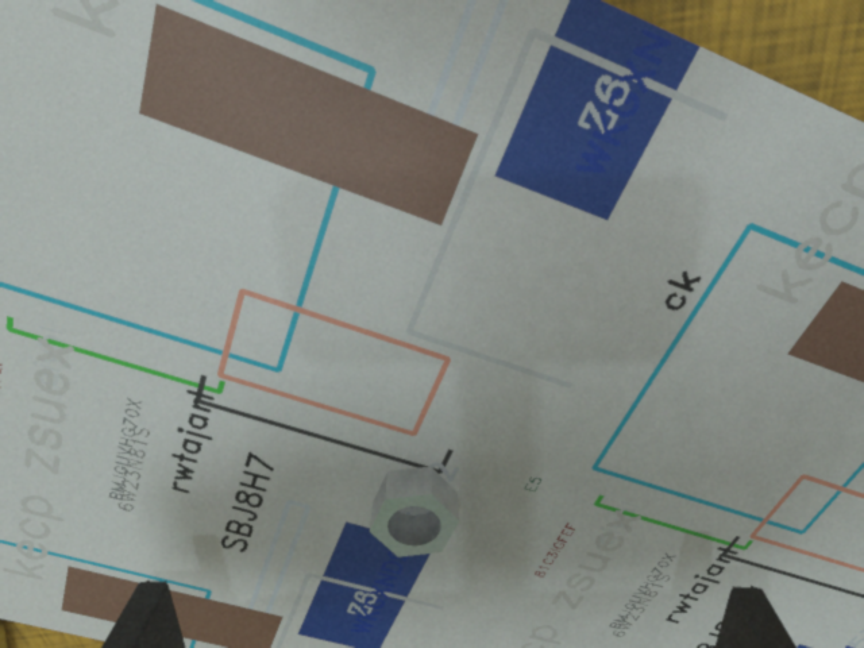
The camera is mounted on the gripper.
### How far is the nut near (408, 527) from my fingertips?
The nut near (408, 527) is 2 cm away.

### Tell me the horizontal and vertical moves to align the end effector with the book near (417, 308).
1 cm to the left and 6 cm up to line up with the book near (417, 308).

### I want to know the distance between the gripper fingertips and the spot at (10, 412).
9 cm from the fingertips.

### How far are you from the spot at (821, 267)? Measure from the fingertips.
9 cm.

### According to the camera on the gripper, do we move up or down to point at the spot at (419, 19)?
Shift up.

